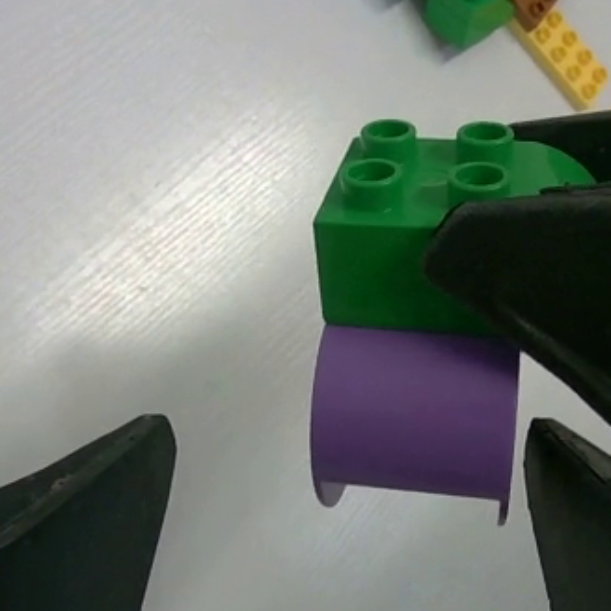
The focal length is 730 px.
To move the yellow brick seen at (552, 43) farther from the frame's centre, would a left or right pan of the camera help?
left

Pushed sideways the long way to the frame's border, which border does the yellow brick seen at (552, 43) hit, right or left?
left

